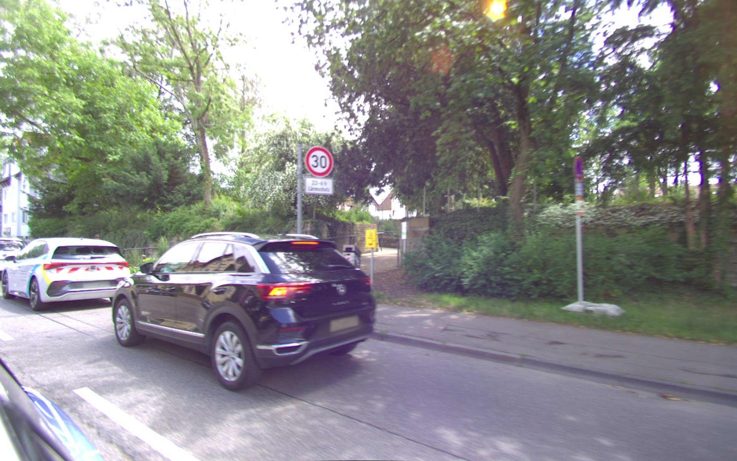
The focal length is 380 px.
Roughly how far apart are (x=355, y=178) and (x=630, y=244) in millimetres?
7492

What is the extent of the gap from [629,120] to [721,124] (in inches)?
66.6

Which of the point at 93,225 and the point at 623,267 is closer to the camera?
the point at 623,267

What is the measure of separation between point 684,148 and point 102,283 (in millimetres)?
12026

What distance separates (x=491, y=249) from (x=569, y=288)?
176 centimetres

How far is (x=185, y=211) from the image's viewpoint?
19215mm

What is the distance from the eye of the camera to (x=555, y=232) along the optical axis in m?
8.43

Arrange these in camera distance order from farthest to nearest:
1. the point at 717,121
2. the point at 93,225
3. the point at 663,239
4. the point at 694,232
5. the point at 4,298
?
the point at 93,225
the point at 4,298
the point at 663,239
the point at 694,232
the point at 717,121

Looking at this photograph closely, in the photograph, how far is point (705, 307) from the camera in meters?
6.26

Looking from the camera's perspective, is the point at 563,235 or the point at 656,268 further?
the point at 563,235

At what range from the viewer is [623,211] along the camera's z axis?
9104 mm

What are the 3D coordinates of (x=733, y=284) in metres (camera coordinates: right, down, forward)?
(6.82, 0.99, 7.04)

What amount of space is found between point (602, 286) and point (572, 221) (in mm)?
2776

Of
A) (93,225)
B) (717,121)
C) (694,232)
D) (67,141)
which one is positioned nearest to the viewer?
(717,121)

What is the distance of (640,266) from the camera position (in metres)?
7.68

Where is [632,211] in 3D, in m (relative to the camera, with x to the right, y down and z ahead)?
(6.41, -0.41, 9.12)

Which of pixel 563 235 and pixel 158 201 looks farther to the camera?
pixel 158 201

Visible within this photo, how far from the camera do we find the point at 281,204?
14910mm

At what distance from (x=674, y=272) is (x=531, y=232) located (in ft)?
8.44

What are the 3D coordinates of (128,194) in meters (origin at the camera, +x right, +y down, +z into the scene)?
(-12.10, -1.74, 19.80)

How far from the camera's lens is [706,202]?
739cm

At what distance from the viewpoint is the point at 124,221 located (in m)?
22.4

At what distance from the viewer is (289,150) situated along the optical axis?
15.6 m
